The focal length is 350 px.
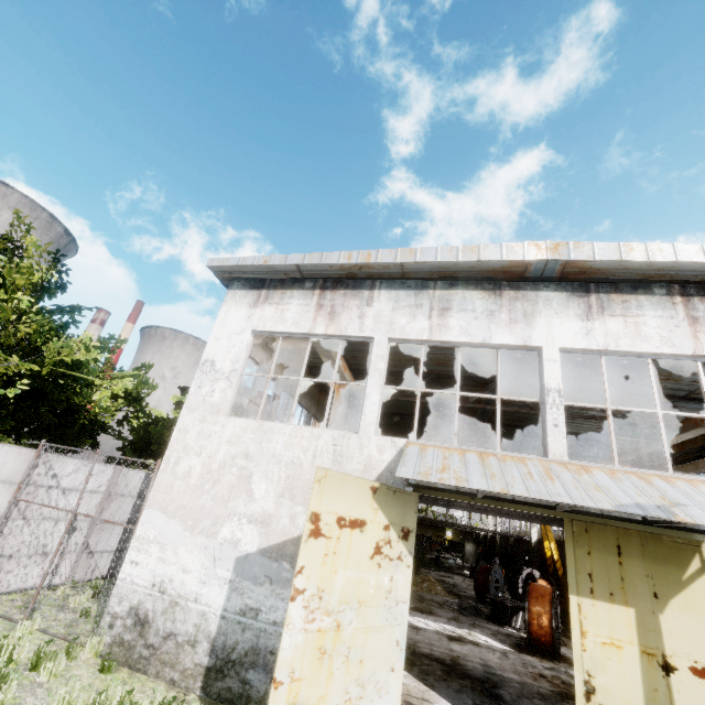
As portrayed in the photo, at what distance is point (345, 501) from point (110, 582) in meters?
11.9

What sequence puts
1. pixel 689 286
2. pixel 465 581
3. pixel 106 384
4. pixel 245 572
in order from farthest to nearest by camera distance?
pixel 465 581 → pixel 106 384 → pixel 689 286 → pixel 245 572

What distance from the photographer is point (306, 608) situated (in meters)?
5.31

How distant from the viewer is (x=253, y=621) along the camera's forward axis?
7156mm

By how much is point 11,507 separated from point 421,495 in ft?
36.8

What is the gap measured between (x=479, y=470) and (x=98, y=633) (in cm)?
887

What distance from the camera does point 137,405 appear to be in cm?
1550

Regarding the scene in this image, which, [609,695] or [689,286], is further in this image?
[689,286]

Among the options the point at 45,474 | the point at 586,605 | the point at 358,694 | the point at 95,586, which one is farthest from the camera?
the point at 95,586

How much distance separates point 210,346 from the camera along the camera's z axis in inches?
413

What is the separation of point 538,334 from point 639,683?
21.2 ft

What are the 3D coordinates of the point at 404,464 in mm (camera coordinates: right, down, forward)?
(1007, 2151, 6781)

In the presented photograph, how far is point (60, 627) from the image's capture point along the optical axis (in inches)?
334

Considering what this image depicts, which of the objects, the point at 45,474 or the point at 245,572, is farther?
the point at 45,474

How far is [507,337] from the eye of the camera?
28.6 feet

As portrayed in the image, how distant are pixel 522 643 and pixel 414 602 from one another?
5.02m

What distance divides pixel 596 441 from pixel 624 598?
16.5m

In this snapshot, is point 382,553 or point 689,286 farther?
point 689,286

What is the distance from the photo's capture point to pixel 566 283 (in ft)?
29.6

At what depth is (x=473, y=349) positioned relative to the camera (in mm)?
13570

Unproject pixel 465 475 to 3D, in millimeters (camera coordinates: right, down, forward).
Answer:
(2052, 2232, 6406)

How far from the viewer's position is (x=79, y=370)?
43.2 ft

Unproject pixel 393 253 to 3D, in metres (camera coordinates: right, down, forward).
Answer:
(1.15, -2.74, 9.80)
